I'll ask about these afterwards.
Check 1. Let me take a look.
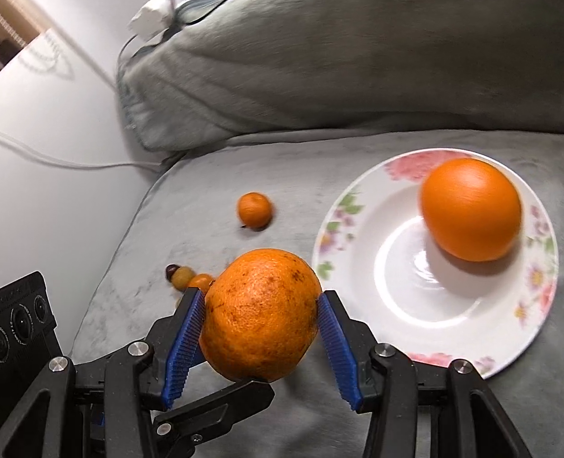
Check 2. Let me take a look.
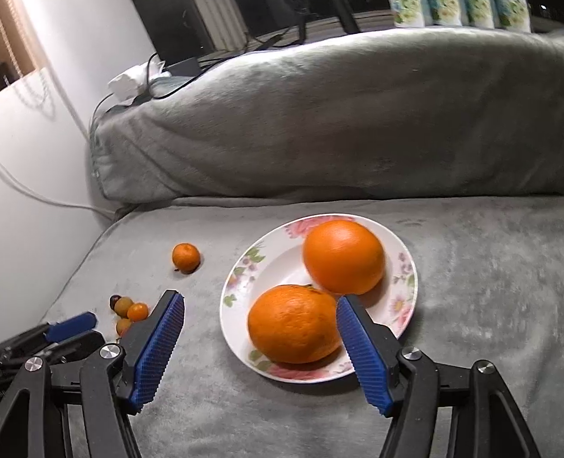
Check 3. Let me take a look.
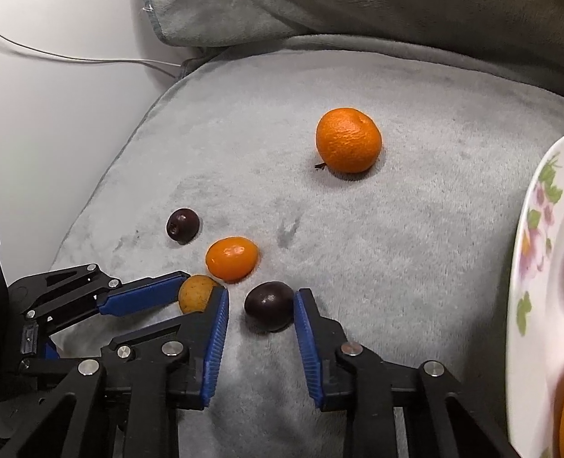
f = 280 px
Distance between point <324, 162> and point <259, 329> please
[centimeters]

10.3

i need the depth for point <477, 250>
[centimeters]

10.6

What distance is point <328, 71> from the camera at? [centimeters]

20.7

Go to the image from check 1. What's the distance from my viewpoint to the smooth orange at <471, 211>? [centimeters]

13.4

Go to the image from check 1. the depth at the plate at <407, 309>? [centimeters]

17.4

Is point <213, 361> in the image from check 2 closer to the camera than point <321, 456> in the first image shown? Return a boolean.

False

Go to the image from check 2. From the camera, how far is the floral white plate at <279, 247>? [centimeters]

30.1

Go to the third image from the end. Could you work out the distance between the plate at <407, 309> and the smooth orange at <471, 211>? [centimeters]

7.9

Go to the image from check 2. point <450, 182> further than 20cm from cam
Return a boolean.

True

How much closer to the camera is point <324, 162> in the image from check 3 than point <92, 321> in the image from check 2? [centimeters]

5.6

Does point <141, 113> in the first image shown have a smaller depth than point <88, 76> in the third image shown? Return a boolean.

False

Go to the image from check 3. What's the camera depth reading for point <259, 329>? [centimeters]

13.4

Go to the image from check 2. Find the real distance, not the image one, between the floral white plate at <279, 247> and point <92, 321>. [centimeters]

21.5

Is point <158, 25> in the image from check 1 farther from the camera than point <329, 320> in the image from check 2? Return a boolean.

True

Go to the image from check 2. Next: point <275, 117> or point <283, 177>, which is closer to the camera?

point <275, 117>

